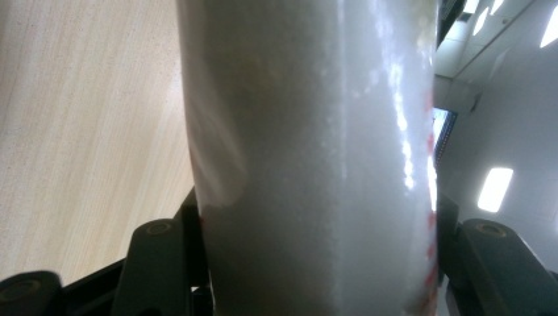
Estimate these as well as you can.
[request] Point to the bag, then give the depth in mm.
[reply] (309, 163), 57 mm
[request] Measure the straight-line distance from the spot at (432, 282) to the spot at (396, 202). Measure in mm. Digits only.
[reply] 23
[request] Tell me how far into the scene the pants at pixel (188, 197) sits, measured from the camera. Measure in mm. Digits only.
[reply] Not in frame.
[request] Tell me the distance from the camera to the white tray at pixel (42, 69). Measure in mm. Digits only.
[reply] No white tray in view.
